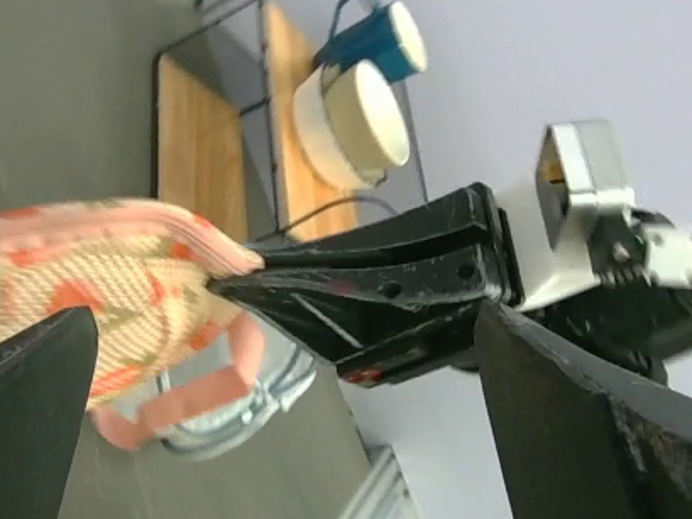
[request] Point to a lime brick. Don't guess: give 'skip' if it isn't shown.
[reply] skip
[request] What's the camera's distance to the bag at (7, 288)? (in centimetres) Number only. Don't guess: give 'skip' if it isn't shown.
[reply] 22
